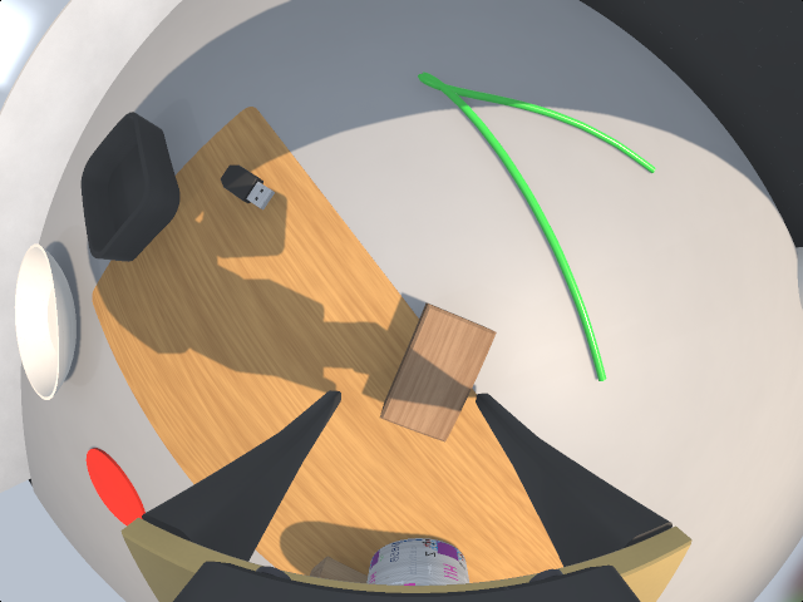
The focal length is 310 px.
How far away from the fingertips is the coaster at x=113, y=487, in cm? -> The distance from the fingertips to the coaster at x=113, y=487 is 31.9 cm.
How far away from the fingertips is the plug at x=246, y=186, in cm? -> The distance from the fingertips to the plug at x=246, y=186 is 14.6 cm.
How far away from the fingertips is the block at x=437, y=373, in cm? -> The distance from the fingertips to the block at x=437, y=373 is 2.8 cm.
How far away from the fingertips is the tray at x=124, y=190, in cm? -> The distance from the fingertips to the tray at x=124, y=190 is 25.8 cm.
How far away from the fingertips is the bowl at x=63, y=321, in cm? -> The distance from the fingertips to the bowl at x=63, y=321 is 27.2 cm.
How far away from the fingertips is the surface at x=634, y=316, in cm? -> The distance from the fingertips to the surface at x=634, y=316 is 14.5 cm.
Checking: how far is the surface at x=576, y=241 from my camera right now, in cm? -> Measured from the camera, the surface at x=576, y=241 is 15.6 cm away.
